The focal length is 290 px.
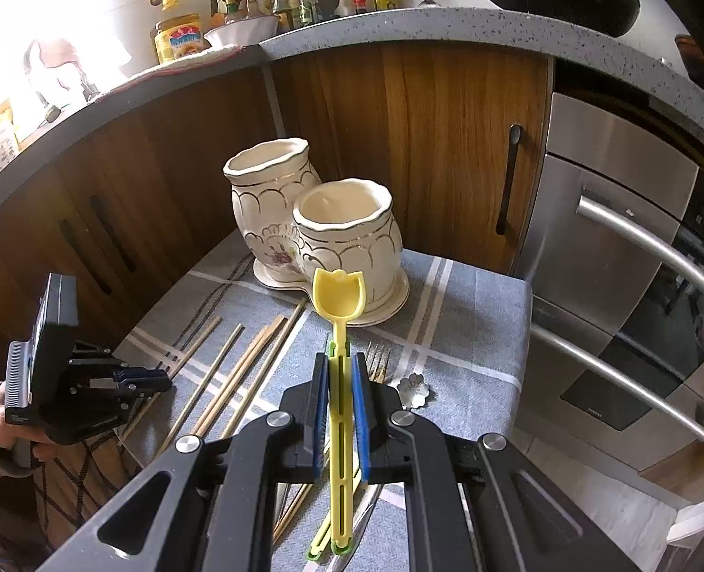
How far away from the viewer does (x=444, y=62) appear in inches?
10.28

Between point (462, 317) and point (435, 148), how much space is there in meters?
0.23

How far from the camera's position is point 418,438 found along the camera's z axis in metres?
0.07

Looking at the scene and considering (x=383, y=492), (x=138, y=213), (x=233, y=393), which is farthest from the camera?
(x=138, y=213)

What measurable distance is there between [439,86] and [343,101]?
0.544 feet

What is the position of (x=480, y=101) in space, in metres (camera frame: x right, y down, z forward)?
(0.154, -0.217, 0.270)

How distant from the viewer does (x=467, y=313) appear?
0.28 m

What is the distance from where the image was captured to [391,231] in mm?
228

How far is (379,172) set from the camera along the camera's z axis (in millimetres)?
447

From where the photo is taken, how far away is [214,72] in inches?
13.33

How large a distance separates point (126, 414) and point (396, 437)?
0.24 meters

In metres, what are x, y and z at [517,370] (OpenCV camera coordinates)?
(0.153, 0.076, 0.230)

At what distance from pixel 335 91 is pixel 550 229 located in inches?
14.68

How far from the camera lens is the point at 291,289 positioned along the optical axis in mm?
305

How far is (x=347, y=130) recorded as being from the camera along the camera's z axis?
16.95 inches

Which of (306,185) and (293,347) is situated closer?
(306,185)

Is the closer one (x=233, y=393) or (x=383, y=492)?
(x=383, y=492)

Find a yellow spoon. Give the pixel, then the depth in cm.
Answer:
(338, 297), 14.5 cm
